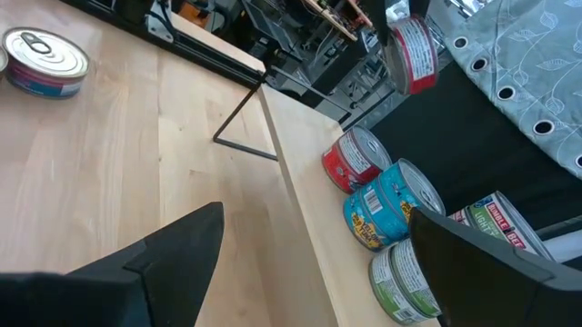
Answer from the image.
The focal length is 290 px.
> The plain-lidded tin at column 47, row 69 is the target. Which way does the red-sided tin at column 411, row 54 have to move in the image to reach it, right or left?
Left.
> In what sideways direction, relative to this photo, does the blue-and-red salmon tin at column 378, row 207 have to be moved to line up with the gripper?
Left.
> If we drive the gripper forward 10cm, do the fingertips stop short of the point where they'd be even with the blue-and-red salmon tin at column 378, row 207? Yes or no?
Yes.
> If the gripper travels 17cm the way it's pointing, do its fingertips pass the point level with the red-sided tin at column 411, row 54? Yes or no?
No.
